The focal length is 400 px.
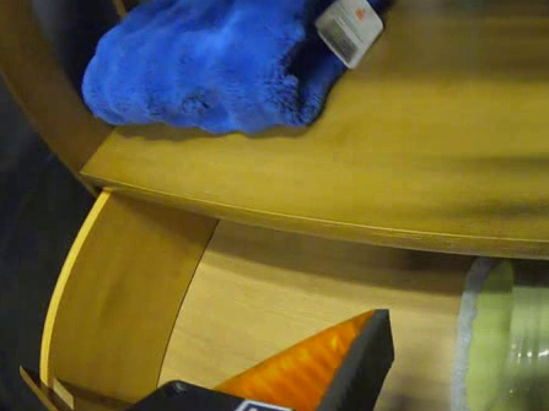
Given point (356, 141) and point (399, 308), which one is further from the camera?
point (399, 308)

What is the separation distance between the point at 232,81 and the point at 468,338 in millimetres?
171

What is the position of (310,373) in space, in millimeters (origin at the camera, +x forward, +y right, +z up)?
(111, 5, -56)

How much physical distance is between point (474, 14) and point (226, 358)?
0.987ft

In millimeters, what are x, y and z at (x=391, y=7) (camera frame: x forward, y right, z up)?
(232, 66, 151)

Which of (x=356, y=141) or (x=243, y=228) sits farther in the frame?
(x=243, y=228)

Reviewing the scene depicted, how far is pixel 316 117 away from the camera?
17.7 cm

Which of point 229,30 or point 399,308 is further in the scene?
point 399,308

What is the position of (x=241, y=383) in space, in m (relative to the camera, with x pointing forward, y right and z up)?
(0.107, -0.016, -0.057)

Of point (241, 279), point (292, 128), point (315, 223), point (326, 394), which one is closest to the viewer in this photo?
point (326, 394)

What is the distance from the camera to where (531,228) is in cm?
9.8

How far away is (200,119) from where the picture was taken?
190 millimetres

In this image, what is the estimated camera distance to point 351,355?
0.382ft

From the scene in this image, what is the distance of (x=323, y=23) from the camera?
177mm

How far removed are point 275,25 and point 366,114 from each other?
0.06 m

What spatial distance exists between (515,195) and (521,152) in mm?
21

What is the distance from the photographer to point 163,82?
0.18 m

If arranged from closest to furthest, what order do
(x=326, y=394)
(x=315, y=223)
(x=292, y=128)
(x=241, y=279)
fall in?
(x=326, y=394) < (x=315, y=223) < (x=292, y=128) < (x=241, y=279)

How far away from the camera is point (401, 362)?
19.7 cm

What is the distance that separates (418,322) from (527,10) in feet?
0.72

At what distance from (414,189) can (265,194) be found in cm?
5.9

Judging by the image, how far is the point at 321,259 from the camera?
0.27 m

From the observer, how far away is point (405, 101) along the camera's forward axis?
15.9 centimetres
